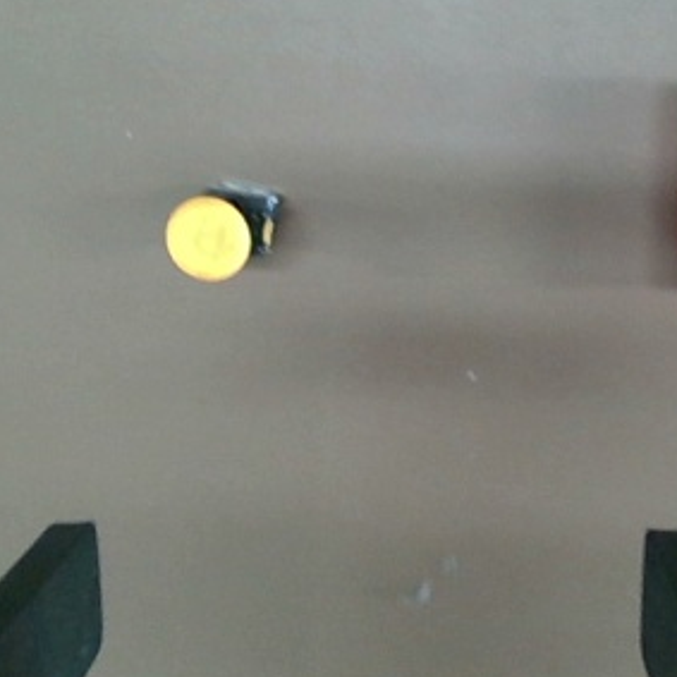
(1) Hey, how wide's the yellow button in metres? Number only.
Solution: 0.039
